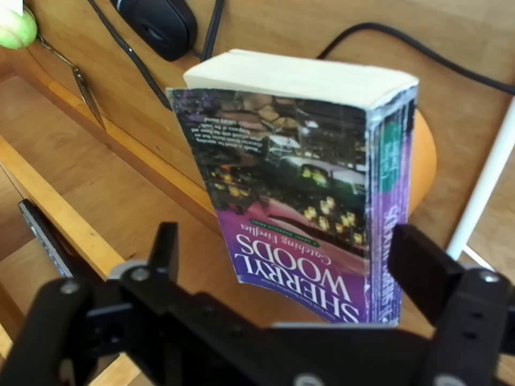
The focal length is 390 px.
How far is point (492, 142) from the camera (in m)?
0.191
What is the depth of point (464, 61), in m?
0.180
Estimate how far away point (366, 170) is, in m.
0.158
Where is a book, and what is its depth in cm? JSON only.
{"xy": [297, 124], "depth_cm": 16.7}
